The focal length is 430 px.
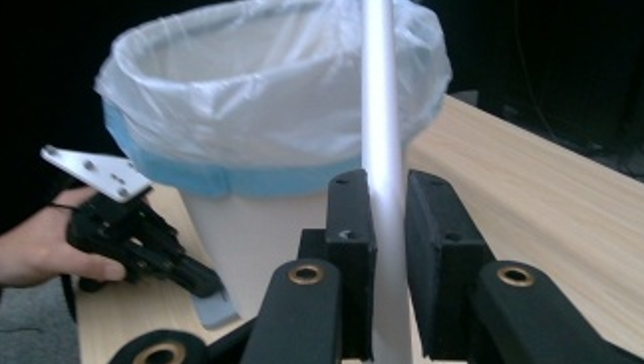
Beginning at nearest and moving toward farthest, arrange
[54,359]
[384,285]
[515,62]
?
1. [384,285]
2. [54,359]
3. [515,62]

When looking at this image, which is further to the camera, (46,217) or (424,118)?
(46,217)

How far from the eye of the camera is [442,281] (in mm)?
73

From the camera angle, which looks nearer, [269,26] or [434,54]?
[434,54]

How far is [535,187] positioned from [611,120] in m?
1.244

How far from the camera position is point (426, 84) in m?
0.279

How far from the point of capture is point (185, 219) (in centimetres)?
53.2

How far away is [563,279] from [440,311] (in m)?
0.380

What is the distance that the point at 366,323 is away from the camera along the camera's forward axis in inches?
3.05

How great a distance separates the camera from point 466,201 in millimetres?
492

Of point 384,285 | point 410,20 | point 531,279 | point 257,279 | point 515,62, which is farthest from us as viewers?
point 515,62

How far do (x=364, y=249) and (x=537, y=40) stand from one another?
167.4 centimetres

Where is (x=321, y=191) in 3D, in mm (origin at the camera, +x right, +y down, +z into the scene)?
(0, 7, 294)

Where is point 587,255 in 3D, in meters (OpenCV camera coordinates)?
(0.258, 0.072, 0.407)

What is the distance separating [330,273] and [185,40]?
35.3cm

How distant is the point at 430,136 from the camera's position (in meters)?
0.620

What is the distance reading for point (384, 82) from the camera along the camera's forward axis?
12.6cm

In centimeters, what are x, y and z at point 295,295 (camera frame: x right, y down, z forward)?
(-0.4, 1.7, 6.5)

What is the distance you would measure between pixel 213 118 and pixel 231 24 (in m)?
0.187

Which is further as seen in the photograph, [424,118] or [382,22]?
[424,118]

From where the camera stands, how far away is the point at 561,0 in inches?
53.49

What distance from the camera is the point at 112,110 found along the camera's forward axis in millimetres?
312

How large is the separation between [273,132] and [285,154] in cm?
1.6
